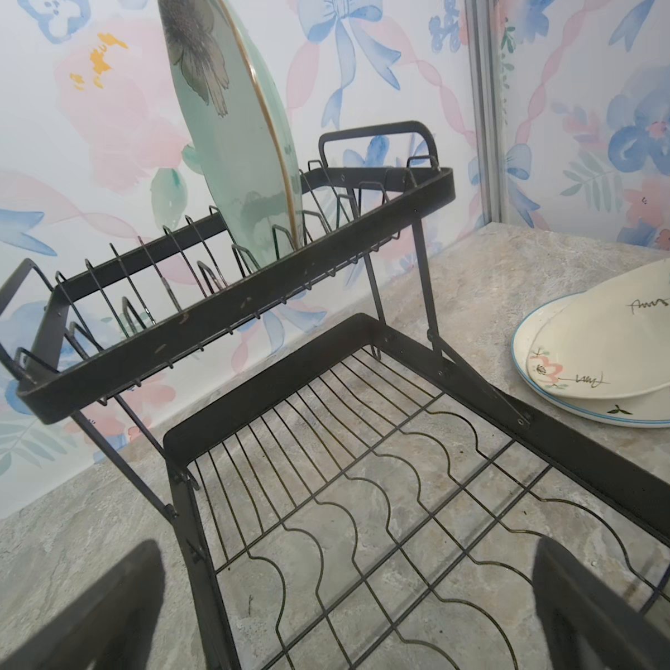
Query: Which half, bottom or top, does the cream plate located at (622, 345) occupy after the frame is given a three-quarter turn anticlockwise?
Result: bottom
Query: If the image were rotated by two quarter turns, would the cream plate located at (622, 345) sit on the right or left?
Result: left
